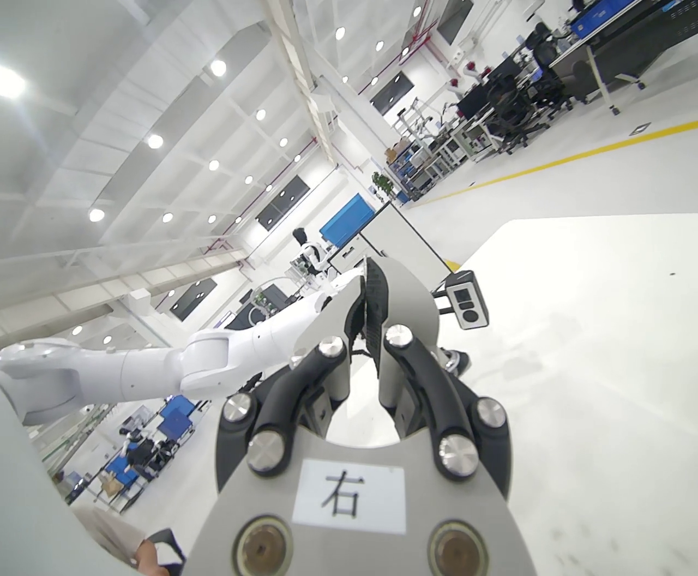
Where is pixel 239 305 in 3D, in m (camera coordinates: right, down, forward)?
(-2.835, 0.734, 6.287)

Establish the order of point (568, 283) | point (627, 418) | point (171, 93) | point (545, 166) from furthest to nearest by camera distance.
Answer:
point (171, 93), point (545, 166), point (568, 283), point (627, 418)

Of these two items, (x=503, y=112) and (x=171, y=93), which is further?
(x=503, y=112)

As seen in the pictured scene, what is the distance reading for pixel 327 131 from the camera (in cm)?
593.5

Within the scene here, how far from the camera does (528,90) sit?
3931 mm

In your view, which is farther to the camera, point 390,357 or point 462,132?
point 462,132

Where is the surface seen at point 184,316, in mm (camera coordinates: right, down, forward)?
(-4185, 1018, 6160)

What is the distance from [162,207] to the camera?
438.6cm

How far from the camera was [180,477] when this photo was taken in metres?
3.722

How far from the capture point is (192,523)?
2.402 meters

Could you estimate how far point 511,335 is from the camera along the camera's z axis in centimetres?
38.1

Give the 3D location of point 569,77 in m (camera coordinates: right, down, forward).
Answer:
(2.598, -2.406, 2.924)

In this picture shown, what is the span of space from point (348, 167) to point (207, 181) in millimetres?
3429

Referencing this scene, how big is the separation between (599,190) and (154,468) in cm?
738.7

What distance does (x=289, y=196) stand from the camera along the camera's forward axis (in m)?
6.730

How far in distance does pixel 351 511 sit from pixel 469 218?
3661 millimetres

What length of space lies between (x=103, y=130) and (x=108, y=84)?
56.1 cm

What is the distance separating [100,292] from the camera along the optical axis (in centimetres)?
404.3

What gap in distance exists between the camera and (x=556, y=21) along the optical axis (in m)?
2.819

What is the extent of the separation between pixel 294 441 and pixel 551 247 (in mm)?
532

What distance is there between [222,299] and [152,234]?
7.054 feet

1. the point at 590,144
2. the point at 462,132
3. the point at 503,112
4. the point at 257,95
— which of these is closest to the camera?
the point at 590,144

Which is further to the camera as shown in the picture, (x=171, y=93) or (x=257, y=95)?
(x=257, y=95)
